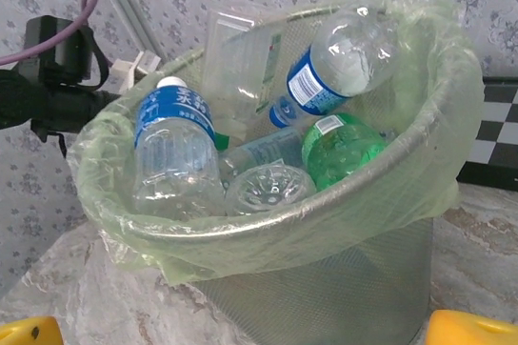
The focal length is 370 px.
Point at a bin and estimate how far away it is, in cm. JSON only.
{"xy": [320, 276], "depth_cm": 21.8}
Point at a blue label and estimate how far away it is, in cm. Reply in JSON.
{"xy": [168, 102], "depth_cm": 28.6}
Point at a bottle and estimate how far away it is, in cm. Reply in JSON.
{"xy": [178, 186], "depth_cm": 23.2}
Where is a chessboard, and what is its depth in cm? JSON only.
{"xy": [507, 157], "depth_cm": 43.8}
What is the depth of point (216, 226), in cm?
18.3
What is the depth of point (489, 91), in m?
0.523
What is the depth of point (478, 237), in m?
0.425
